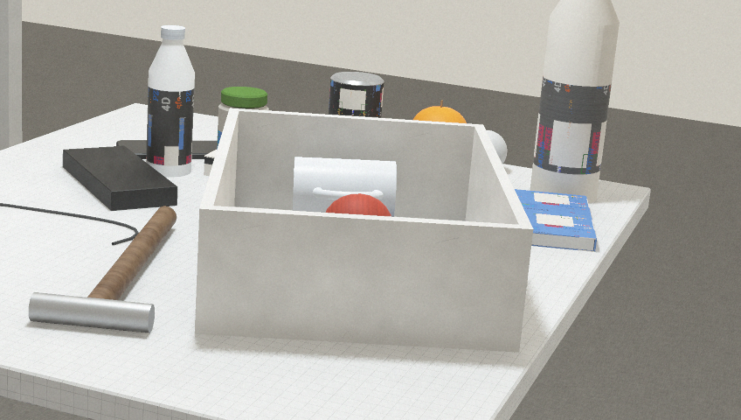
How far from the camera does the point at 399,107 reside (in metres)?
5.721

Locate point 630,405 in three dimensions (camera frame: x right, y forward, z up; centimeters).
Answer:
(58.0, 299.2, -43.6)

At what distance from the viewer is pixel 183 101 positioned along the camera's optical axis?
1.686 metres

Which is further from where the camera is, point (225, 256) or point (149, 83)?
point (149, 83)

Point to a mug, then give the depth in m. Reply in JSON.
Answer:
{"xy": [341, 181], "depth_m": 1.481}

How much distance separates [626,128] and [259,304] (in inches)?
181.65

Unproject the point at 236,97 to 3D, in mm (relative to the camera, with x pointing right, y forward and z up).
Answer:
(-158, 1575, 132)

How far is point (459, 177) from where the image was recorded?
1596 millimetres

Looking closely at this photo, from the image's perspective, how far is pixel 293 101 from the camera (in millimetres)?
5680

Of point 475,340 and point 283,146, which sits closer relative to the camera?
point 475,340

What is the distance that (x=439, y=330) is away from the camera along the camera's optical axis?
1.234 meters

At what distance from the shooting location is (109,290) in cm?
125.2

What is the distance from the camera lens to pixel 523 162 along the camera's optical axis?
4.985m

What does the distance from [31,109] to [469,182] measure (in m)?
3.886

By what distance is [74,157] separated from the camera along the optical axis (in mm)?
1675

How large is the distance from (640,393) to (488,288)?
1.936m

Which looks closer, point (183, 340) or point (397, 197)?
point (183, 340)

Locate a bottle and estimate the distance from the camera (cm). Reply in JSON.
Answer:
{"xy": [170, 106], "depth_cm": 168.1}

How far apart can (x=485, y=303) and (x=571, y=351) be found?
82.35 inches
